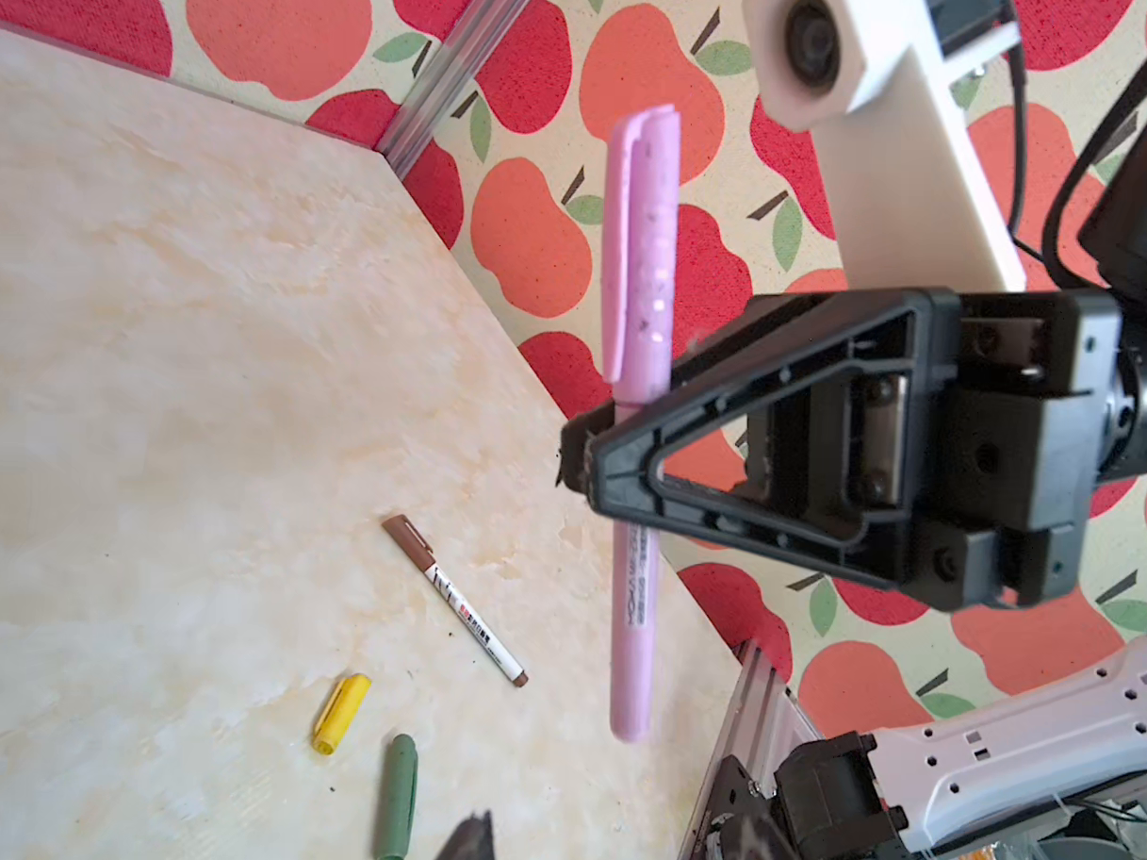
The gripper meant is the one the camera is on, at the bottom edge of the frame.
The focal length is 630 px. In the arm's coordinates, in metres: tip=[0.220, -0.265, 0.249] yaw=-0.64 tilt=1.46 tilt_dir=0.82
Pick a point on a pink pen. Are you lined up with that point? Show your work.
Pink pen: at (645, 140)
Going straight down, the gripper lands: below the image
Gap right in the image ~ -0.045 m
Gap up in the image ~ 0.094 m
Image right, in the arm's axes = (cos(yaw), sin(yaw)) = (cos(-0.64), sin(-0.64)) = (0.802, -0.597)
Image up, in the arm's axes = (-sin(yaw), cos(yaw)) = (0.597, 0.802)
Move = gap right * image right + gap up * image up = -0.045 * (0.802, -0.597) + 0.094 * (0.597, 0.802) = (0.020, 0.102) m
Target = tip + move = (0.220, -0.265) + (0.020, 0.102) = (0.240, -0.163) m
Length of the move = sqrt(0.020**2 + 0.102**2) = 0.104 m
Lined up (within 0.02 m)? 0.104 >= 0.02, so no
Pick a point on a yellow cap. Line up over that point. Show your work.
Yellow cap: at (350, 694)
Going straight down, the gripper lands: below the image
Gap right in the image ~ 0.027 m
Gap up in the image ~ 0.168 m
Image right, in the arm's axes = (cos(yaw), sin(yaw)) = (cos(-0.64), sin(-0.64)) = (0.802, -0.597)
Image up, in the arm's axes = (-sin(yaw), cos(yaw)) = (0.597, 0.802)
Move = gap right * image right + gap up * image up = 0.027 * (0.802, -0.597) + 0.168 * (0.597, 0.802) = (0.122, 0.119) m
Target = tip + move = (0.220, -0.265) + (0.122, 0.119) = (0.342, -0.146) m
Length of the move = sqrt(0.122**2 + 0.119**2) = 0.170 m
Lined up already (within 0.02 m)? 0.170 >= 0.02, so no
